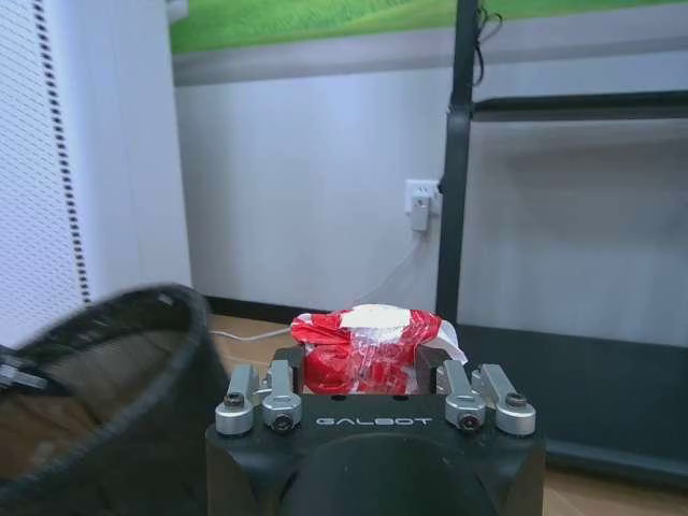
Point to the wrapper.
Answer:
[366, 345]

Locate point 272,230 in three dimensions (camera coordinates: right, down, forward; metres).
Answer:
(-0.184, -0.084, 1.188)

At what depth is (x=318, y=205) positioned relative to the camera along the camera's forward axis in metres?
1.12

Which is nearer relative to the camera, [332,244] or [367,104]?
[367,104]

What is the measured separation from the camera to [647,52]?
814 mm

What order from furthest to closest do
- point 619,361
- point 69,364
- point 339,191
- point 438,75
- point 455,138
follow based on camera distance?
point 339,191 > point 438,75 > point 619,361 > point 455,138 > point 69,364

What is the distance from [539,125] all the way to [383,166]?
1.169 ft

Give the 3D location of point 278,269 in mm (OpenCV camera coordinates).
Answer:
(-169, 26, 1212)

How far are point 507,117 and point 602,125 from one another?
0.883 feet

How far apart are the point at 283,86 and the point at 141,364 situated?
84.2cm

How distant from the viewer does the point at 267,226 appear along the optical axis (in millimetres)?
1191

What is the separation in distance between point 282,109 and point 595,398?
94.3 cm

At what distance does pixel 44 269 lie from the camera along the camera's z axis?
30.51 inches

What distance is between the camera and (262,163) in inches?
45.21

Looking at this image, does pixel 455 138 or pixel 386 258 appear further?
pixel 386 258

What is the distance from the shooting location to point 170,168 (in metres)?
0.92

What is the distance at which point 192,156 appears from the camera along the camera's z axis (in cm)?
121.3

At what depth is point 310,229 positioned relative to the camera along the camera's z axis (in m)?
1.15
